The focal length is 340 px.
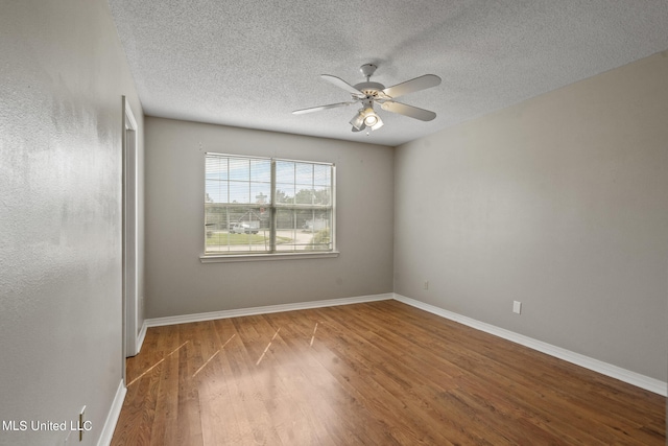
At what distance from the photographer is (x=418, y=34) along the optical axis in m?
2.39

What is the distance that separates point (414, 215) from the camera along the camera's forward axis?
5297 millimetres

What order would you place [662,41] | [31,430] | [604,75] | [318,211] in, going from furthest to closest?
[318,211] > [604,75] > [662,41] > [31,430]

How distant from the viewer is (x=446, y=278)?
465 centimetres

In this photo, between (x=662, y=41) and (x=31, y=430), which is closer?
(x=31, y=430)

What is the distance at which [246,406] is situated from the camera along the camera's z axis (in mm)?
2340

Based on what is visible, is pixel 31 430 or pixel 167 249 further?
pixel 167 249

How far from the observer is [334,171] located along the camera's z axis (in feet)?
17.4

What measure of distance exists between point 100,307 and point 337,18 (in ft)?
7.28

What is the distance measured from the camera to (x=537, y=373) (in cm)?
290

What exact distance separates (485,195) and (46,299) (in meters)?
4.13

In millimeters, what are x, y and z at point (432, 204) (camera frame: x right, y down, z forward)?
(1425, -271, 4938)

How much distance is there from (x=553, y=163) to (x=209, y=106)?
3.64m

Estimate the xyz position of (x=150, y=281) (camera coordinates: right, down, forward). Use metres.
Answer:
(-2.23, 0.71, 4.16)

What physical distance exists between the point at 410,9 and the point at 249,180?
3.19 meters

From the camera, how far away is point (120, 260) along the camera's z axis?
96.0 inches

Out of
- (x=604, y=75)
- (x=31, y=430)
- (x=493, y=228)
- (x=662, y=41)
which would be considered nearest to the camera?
(x=31, y=430)

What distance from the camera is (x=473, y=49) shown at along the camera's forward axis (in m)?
2.58

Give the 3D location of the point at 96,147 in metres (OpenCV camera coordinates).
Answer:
(-1.20, -0.38, 1.73)

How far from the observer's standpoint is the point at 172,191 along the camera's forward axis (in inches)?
169

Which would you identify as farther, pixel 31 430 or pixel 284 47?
pixel 284 47

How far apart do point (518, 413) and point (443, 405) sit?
48cm

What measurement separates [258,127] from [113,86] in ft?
8.25
